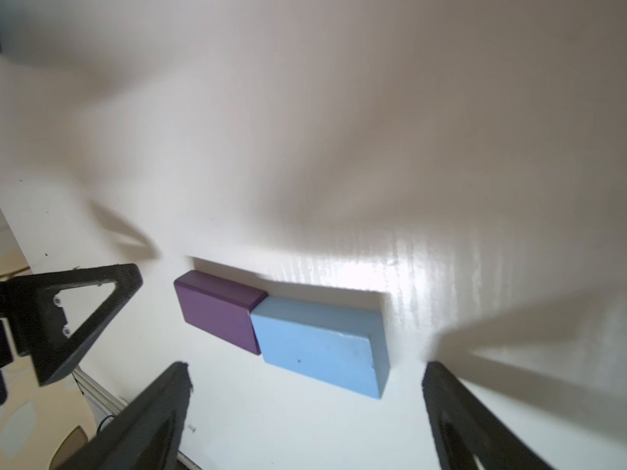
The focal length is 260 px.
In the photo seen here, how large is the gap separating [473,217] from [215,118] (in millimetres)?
103

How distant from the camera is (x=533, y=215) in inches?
2.98

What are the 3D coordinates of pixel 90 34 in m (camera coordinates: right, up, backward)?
(-0.116, 0.097, -0.130)

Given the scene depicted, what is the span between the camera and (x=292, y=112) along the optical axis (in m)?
0.094

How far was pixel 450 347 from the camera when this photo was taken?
0.327 feet

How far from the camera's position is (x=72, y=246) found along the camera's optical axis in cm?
24.0

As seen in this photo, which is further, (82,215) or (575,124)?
(82,215)

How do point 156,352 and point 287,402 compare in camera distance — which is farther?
point 156,352

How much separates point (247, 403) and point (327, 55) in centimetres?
19.3

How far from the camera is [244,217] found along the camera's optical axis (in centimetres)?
12.3

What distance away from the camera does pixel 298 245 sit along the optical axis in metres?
0.116

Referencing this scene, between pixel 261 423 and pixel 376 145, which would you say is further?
pixel 261 423

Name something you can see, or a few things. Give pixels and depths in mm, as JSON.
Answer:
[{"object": "light blue block", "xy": [321, 346], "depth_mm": 108}]

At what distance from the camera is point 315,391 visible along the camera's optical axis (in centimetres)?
14.3

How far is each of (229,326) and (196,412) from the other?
14.7 centimetres

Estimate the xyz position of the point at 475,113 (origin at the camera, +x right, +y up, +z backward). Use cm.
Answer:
(4.4, 3.1, -7.3)

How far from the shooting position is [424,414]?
11.5 centimetres

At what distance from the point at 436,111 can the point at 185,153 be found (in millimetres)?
109
